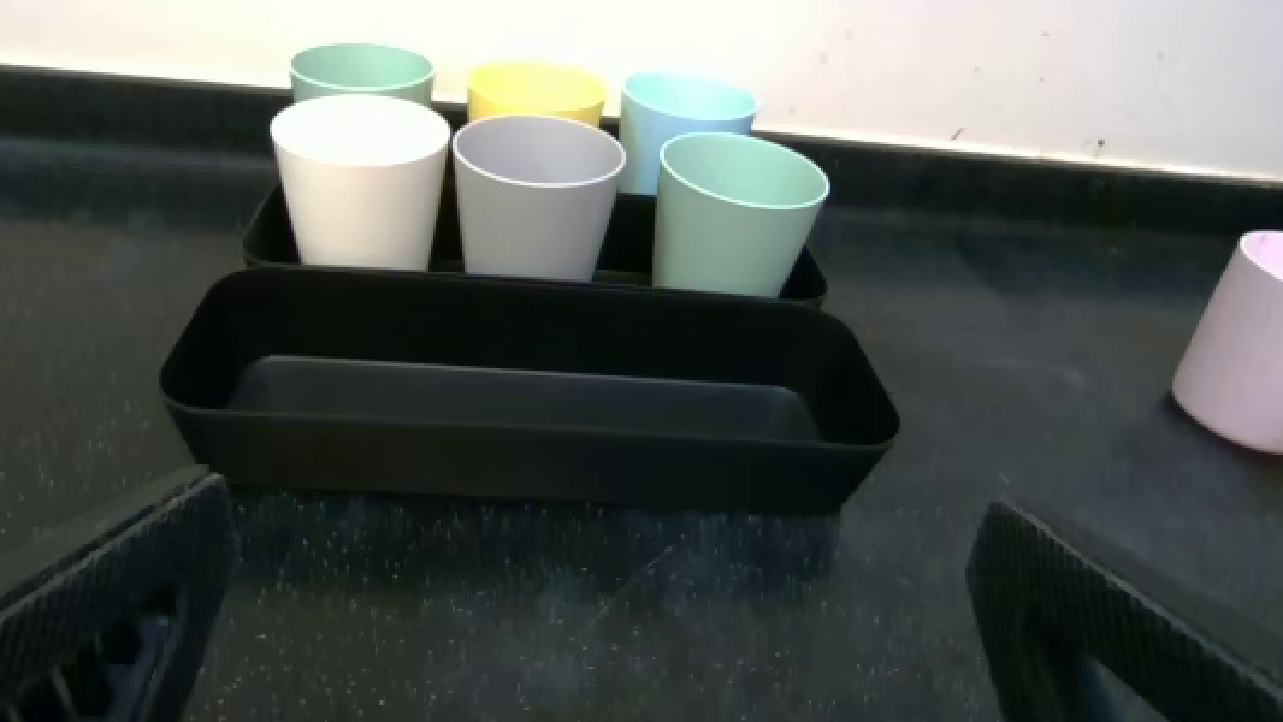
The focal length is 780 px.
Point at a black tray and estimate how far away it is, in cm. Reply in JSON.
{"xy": [525, 391], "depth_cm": 33.6}
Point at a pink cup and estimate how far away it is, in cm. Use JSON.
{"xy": [1272, 340], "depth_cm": 34.9}
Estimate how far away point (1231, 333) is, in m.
0.365
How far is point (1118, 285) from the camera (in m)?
0.477
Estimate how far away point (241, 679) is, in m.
0.219
